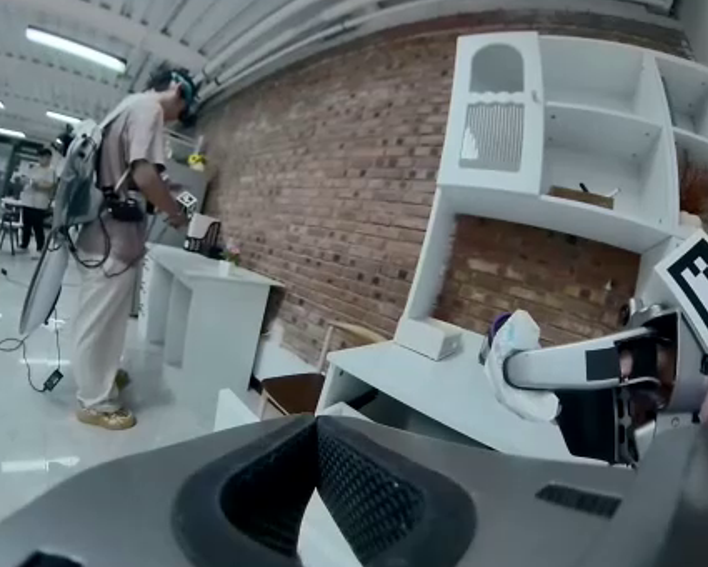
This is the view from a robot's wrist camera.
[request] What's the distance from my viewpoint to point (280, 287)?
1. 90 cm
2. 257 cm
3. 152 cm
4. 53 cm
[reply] 3
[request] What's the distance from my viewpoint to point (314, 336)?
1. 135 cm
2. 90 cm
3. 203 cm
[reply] 1
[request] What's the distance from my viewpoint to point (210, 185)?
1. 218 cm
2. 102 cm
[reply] 1
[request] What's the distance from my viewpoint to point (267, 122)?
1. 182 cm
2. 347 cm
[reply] 1
